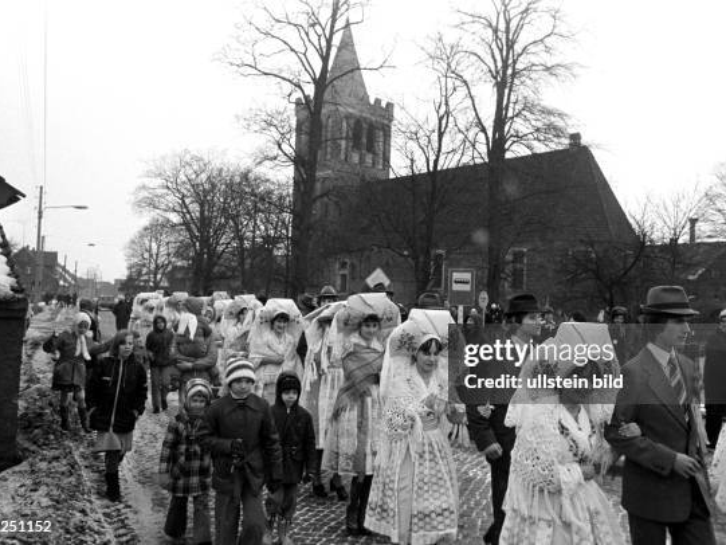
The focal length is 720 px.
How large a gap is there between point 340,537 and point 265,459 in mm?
1242

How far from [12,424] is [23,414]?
11.2ft

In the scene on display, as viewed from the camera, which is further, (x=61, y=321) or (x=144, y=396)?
(x=61, y=321)

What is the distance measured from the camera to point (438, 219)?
111 ft

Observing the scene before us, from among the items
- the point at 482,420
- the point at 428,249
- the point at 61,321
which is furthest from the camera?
the point at 61,321

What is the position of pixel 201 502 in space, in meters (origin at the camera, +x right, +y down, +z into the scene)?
(-1.39, 1.98, 6.25)

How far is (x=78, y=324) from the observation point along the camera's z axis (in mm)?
11117

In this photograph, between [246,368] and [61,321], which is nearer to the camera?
[246,368]

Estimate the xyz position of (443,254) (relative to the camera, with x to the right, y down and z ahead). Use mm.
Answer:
(3213, -723, 28781)

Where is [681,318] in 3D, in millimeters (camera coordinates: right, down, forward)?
(1900, 277, 4287)

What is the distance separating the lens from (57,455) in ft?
27.1

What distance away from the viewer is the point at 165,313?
58.8ft

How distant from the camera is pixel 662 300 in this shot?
170 inches

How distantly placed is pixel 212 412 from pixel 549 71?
23272mm

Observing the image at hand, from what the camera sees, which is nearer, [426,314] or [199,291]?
[426,314]

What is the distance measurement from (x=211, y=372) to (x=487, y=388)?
5898mm

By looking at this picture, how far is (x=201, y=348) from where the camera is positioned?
1098 centimetres

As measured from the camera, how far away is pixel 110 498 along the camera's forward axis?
7.29 m

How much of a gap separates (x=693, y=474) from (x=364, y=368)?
3.56m

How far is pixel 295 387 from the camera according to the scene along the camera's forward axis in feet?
21.1

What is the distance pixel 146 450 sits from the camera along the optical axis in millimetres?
9923

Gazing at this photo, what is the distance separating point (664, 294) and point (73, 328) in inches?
367

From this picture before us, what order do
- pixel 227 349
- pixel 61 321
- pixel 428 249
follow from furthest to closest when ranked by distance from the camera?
pixel 61 321 > pixel 428 249 > pixel 227 349
